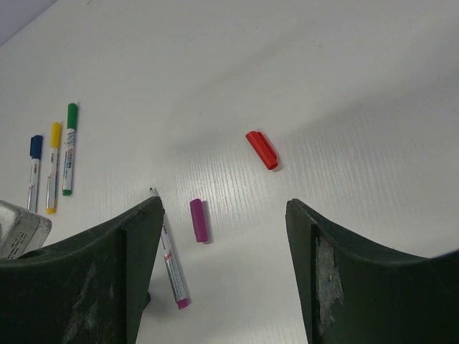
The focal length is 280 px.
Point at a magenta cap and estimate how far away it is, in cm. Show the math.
Position in the image: (198, 218)
Edges: (195, 199), (202, 242)
Size in pixels = √((202 - 195)² + (242 - 199)²) = 44 px
Real size ≈ 4.2 cm
Distance = focal length × real size / size in pixels = 280 × 4.2 / 44 = 26.7 cm
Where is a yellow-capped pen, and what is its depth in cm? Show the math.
Position in the image: (56, 128)
Edges: (50, 213), (56, 122)
Size in pixels = √((56 - 50)² + (213 - 122)²) = 91 px
Real size ≈ 14.0 cm
Distance = focal length × real size / size in pixels = 280 × 14.0 / 91 = 43.1 cm
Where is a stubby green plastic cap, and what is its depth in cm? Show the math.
Position in the image: (72, 116)
Edges: (71, 128), (73, 103)
Size in pixels = √((73 - 71)² + (128 - 103)²) = 25 px
Real size ≈ 3.9 cm
Distance = focal length × real size / size in pixels = 280 × 3.9 / 25 = 43.7 cm
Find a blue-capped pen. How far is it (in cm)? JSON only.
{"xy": [37, 140], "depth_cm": 44.9}
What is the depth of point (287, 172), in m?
0.255
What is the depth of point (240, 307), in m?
0.249
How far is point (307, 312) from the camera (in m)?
0.106
